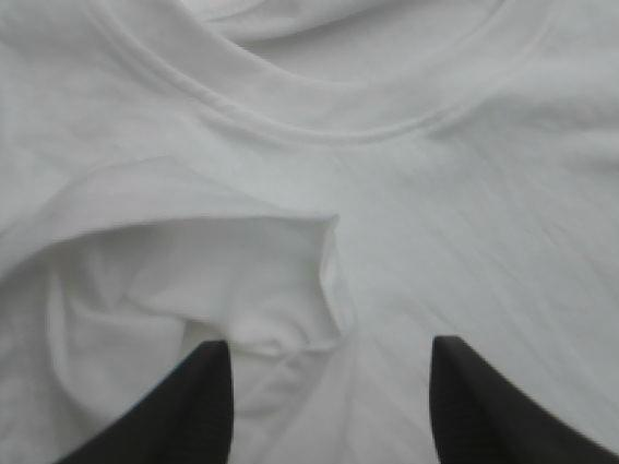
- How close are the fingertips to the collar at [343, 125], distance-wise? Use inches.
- roughly 4.9 inches
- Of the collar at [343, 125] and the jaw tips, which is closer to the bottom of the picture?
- the jaw tips
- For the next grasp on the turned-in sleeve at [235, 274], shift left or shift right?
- left
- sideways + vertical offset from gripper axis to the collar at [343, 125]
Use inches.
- 0.2 inches right; 1.4 inches up
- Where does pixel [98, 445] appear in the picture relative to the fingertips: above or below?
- below
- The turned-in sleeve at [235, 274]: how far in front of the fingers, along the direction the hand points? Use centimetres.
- roughly 8.8 centimetres
